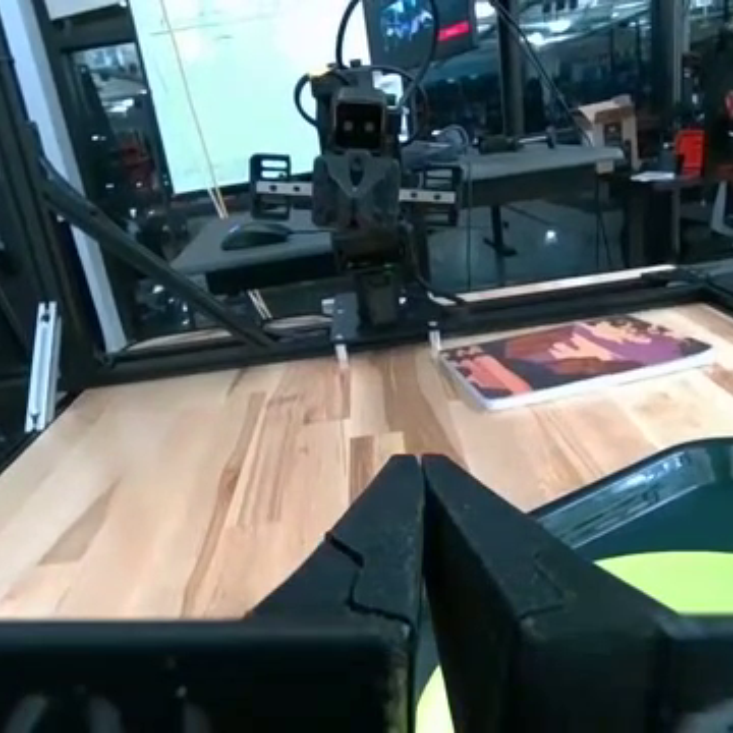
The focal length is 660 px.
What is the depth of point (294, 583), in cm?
6.5
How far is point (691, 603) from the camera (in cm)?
30.6
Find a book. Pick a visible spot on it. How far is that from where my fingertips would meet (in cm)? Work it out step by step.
Where the fingertips would meet: pixel (426, 484), depth ≈ 10.9 cm
Book: pixel (587, 355), depth ≈ 64.1 cm
Forward = object depth − fingertip depth = 64.1 − 10.9 = 53.2 cm
Right of the fingertips ≈ 20.7 cm
Down from the fingertips ≈ -3.4 cm
Distance = √(forward² + right² + down²) = √(53.2² + 20.7² + (-3.4)²) = 57.2 cm
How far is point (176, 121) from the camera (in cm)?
348.0
